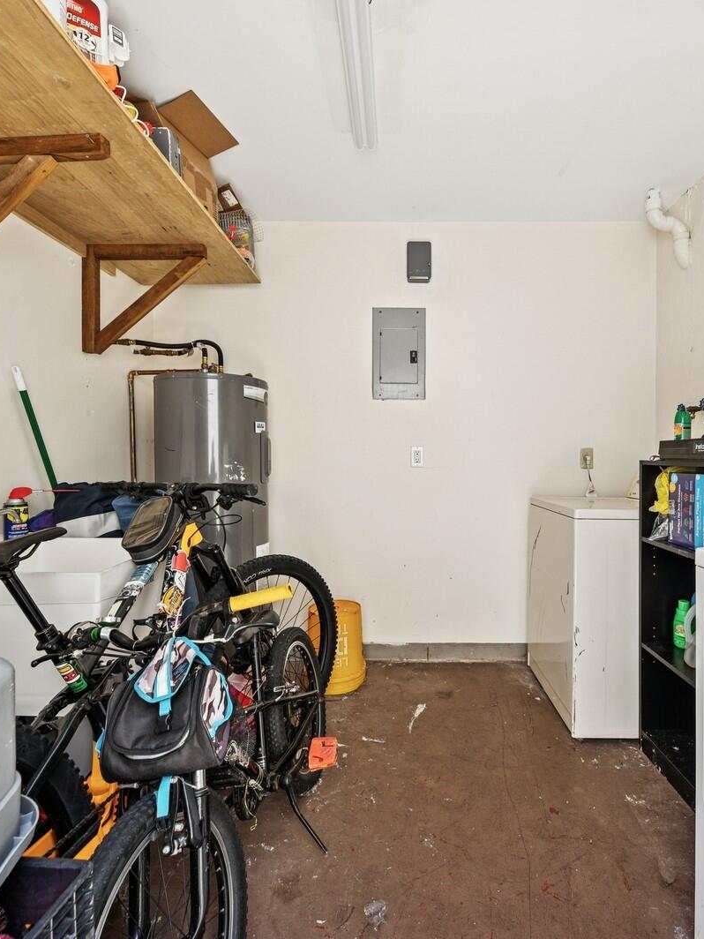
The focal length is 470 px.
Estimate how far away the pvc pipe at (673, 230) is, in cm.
230.2
